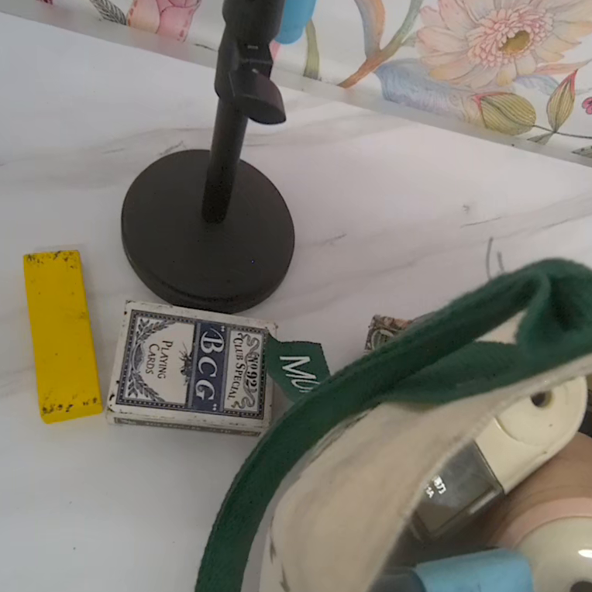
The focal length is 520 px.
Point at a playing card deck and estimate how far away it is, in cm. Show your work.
Position in the image: (190, 369)
Endpoints: (186, 427), (201, 312)
Size in the image = sqrt((201 - 186)**2 + (427 - 312)**2) = 116 px
True size ~ 6.4 cm
Depth = focal length * true size / size in the image = 520 * 6.4 / 116 = 28.7 cm
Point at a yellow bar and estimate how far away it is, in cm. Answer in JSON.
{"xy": [63, 337], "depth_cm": 28.6}
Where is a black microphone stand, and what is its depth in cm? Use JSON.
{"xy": [208, 228], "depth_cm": 32.7}
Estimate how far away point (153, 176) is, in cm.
33.2
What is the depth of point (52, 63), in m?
0.360
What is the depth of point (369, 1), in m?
0.385
